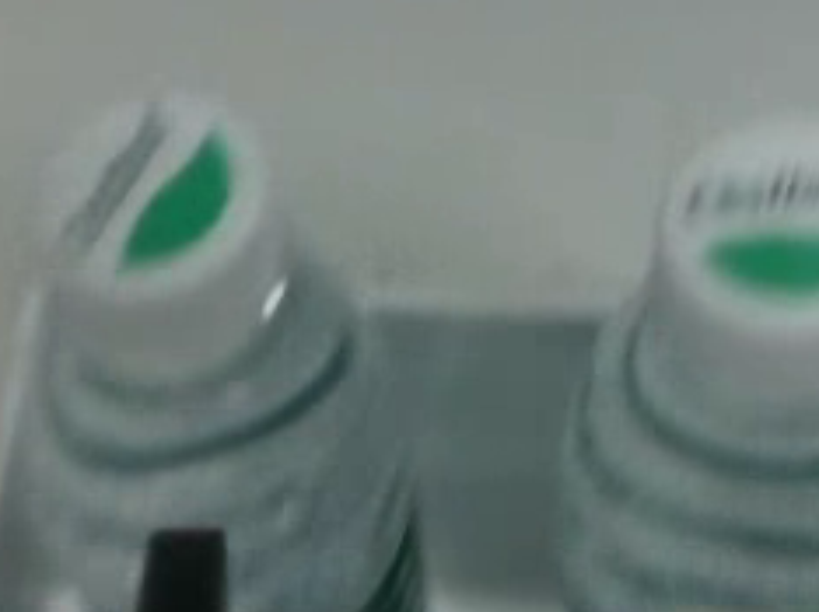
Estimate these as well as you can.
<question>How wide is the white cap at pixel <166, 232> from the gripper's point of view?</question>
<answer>approx. 3.0 centimeters</answer>
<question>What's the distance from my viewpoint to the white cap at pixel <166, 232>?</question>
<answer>approx. 26.6 centimeters</answer>
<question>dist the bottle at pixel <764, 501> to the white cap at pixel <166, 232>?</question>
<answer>approx. 9.2 centimeters</answer>
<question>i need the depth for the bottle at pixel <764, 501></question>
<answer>approx. 29.1 centimeters</answer>
